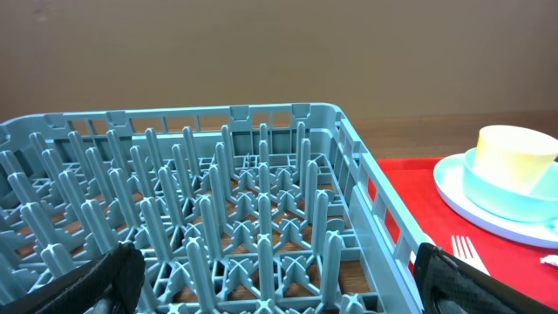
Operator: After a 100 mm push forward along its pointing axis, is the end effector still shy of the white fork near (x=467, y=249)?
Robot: Yes
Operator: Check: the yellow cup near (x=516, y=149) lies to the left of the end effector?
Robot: No
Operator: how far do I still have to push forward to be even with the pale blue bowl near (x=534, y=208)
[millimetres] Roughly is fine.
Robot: 186 mm forward.
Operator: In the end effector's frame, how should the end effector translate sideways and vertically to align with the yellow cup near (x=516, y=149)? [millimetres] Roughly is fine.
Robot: Move the gripper 264 mm right and 56 mm down.
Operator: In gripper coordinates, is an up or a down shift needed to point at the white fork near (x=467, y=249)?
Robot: For pointing at the white fork near (x=467, y=249), the required vertical shift in gripper coordinates is down.
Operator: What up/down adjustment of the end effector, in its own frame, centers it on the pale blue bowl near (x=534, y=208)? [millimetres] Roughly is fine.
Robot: Move 116 mm down.
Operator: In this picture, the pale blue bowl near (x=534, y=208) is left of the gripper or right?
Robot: Hmm, right.
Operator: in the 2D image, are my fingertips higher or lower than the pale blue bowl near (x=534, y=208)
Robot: The fingertips are lower in the 2D image.
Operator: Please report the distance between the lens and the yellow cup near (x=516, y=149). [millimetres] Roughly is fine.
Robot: Depth: 311 mm.
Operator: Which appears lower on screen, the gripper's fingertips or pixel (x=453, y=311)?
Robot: In the photo, pixel (x=453, y=311) appears lower than the gripper's fingertips.
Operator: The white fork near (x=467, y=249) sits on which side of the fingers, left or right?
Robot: Right, as far as I can tell.
